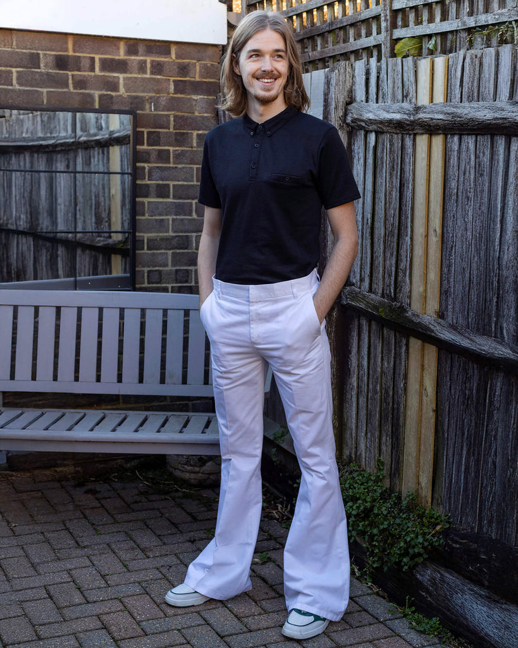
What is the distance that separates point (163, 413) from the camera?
14.6ft

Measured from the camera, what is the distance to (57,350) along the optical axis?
523 centimetres

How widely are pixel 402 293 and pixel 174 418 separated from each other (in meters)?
1.60

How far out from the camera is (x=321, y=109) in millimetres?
3799

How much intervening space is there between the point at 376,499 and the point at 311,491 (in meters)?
0.52

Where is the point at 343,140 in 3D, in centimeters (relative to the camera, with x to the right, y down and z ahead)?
(39, -85, 366)

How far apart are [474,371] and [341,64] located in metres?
1.58

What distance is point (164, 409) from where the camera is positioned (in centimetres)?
526

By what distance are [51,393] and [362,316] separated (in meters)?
2.41

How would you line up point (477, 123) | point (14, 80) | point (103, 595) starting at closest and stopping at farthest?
1. point (477, 123)
2. point (103, 595)
3. point (14, 80)

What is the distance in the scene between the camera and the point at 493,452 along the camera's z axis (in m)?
2.92

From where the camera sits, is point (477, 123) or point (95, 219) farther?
point (95, 219)

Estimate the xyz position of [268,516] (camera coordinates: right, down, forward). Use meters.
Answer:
(0.05, 1.05, 4.30)

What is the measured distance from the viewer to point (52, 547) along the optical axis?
3910 millimetres

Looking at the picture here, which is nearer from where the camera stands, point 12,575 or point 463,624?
point 463,624

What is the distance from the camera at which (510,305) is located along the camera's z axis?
2803 mm

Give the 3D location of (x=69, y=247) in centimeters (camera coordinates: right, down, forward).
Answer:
(-121, -49, 502)

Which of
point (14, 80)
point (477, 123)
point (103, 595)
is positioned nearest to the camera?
point (477, 123)

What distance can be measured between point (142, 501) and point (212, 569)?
4.29 feet

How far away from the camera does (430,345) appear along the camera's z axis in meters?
3.21

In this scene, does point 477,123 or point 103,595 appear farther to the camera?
point 103,595

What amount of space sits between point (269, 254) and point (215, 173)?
400 millimetres

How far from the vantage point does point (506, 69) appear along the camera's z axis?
2.74m
